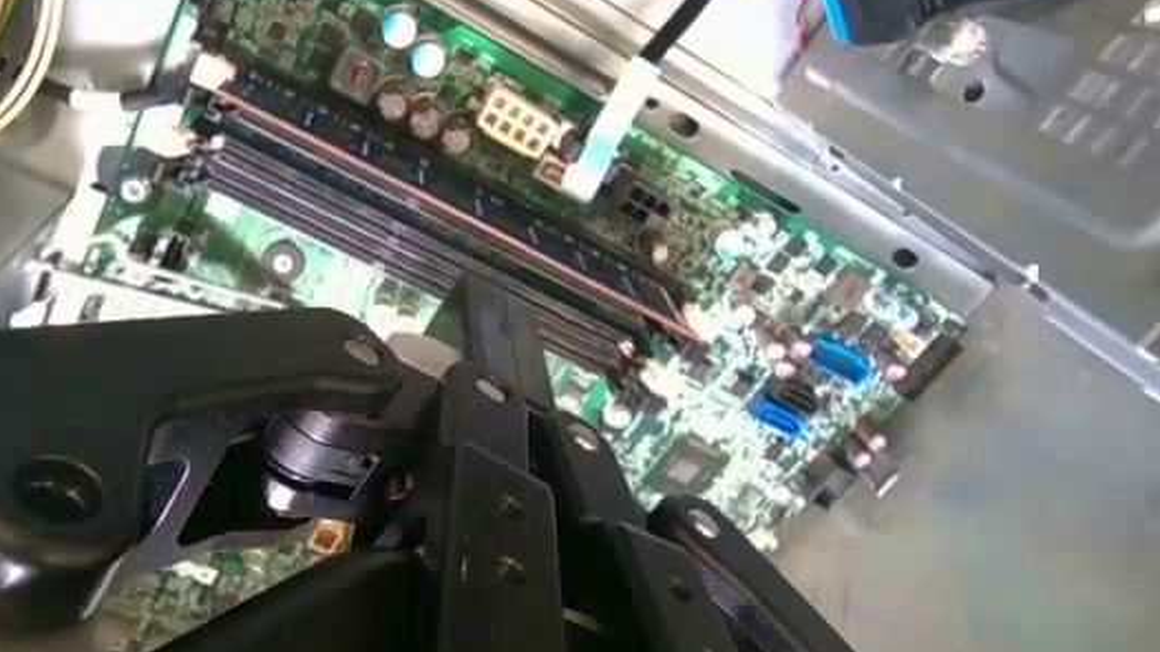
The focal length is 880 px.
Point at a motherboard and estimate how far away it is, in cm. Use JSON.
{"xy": [359, 153], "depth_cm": 20.4}
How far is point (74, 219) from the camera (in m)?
0.241
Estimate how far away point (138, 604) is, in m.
0.307
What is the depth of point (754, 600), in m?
0.105
